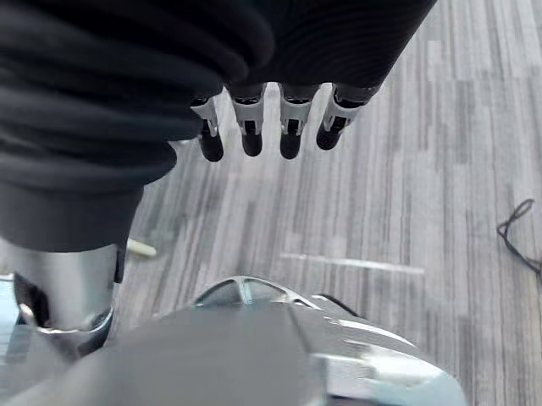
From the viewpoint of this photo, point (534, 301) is 46.5 centimeters away.
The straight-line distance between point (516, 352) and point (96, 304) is 65.8 centimeters.
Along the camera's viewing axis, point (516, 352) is 44.9 centimeters out.
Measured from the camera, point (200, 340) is 14.0 centimeters away.
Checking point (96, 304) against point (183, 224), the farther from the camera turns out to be point (183, 224).
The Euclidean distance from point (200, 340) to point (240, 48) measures 13.7 centimeters.
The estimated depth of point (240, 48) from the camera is 7.3 centimeters.
